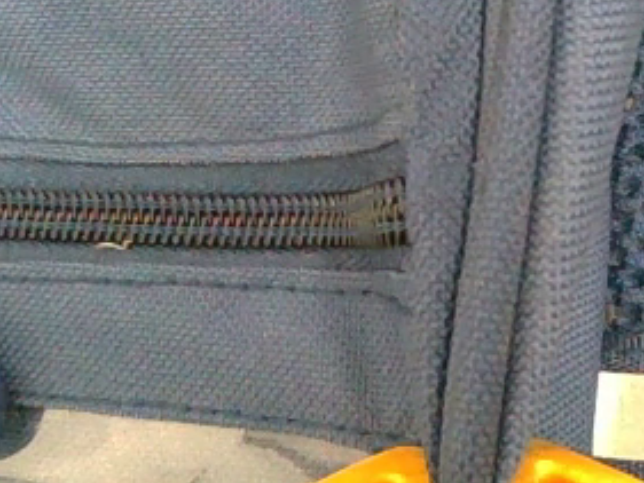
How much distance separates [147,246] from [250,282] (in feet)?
0.05

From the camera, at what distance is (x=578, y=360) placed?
87mm

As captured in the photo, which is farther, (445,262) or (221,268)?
(221,268)

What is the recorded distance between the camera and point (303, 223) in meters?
0.11

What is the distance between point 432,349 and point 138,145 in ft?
0.16

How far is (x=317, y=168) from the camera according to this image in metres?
0.11

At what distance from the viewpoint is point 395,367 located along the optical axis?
0.10 m

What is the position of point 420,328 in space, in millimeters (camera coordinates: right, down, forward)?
(10, 9, 90)

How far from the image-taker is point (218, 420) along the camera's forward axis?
11.3 cm

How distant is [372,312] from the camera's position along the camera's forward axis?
4.13 inches

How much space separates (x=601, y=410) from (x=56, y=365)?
0.07 metres

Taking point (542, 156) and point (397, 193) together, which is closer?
point (542, 156)

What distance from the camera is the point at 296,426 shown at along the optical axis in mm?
109

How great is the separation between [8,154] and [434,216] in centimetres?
6.3

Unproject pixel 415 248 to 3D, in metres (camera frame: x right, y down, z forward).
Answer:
(0.010, 0.001, 0.092)

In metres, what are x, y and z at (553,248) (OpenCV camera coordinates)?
(0.022, 0.001, 0.082)

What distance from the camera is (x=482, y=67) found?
0.09 m

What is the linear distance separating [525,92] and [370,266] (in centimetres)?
3.2

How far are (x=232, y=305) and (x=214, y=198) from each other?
1.3cm

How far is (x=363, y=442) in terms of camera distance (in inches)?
4.16
